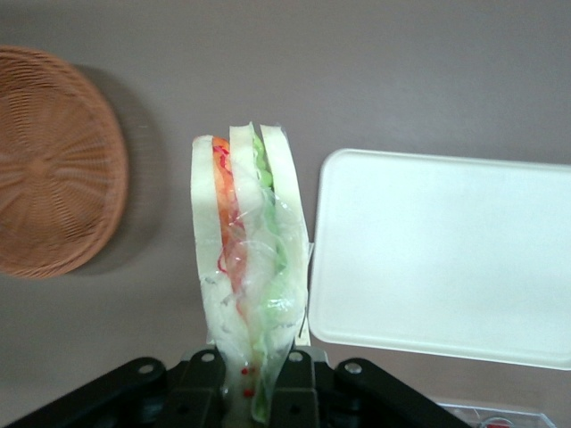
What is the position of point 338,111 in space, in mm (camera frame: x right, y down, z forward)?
(65, -137, 443)

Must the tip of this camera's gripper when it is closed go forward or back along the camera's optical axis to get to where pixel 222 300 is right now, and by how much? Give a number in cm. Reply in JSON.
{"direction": "back", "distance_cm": 3.9}

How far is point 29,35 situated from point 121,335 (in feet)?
1.440

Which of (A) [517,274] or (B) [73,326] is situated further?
(B) [73,326]

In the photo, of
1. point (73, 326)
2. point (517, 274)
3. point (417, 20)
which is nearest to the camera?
point (417, 20)

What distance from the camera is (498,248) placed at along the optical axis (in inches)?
17.57

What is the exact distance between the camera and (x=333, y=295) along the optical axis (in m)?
0.475

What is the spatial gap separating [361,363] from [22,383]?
0.664 metres

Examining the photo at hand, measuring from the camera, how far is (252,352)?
11.8 cm

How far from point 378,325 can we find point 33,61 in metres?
0.550

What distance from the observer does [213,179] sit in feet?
0.466

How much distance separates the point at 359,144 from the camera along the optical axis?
44.6 centimetres

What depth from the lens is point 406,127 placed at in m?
0.437

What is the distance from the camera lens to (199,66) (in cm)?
45.1

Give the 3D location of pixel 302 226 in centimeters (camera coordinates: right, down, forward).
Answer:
(0.5, 0.3, 13.6)

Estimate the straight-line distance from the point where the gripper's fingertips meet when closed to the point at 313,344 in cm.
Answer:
35.5

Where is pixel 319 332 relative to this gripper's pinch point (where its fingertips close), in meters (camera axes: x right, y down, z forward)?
(0.057, 0.106, 0.320)

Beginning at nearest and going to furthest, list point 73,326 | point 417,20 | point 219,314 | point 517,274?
1. point 219,314
2. point 417,20
3. point 517,274
4. point 73,326

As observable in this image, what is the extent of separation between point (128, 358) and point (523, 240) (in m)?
0.584

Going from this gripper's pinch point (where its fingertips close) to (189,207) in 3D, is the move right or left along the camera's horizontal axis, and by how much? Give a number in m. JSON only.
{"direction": "left", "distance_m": 0.124}

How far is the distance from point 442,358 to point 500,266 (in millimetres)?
149

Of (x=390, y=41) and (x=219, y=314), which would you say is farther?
(x=390, y=41)

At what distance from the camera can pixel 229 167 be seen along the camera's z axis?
0.474 ft

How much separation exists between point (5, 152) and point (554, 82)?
2.351 feet

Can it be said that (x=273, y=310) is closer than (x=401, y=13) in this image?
Yes

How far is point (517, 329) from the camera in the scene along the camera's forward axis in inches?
18.11

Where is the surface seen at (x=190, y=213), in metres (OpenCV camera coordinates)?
(-0.135, -0.007, 0.481)
